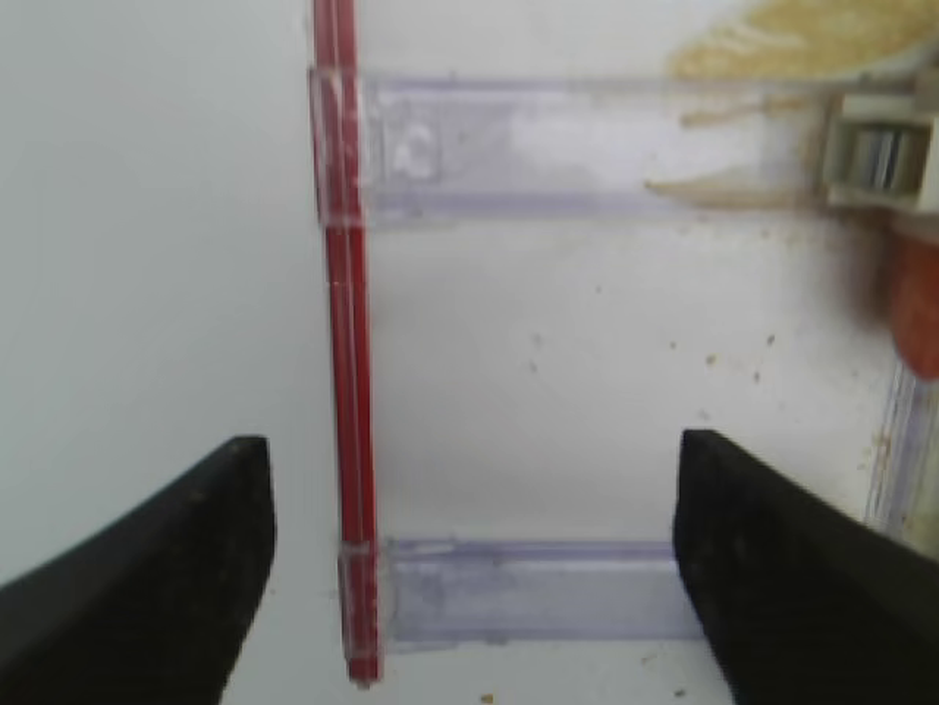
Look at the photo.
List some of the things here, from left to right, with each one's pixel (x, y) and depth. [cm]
1. red plastic rod: [333, 21], 18.4 cm
2. clear plastic strip: [427, 149], 19.4 cm
3. clear plastic strip: [443, 594], 23.8 cm
4. yellow object: [773, 38], 18.6 cm
5. white plastic clip: [882, 150], 16.6 cm
6. clear plastic strip: [904, 504], 22.8 cm

